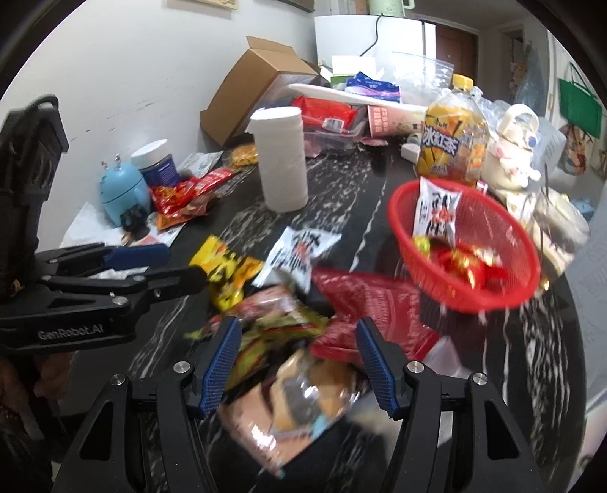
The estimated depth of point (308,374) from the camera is 14.2 centimeters.
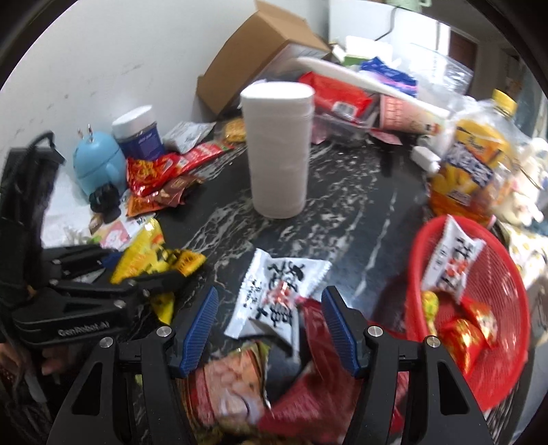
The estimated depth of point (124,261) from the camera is 15.0 centimeters.
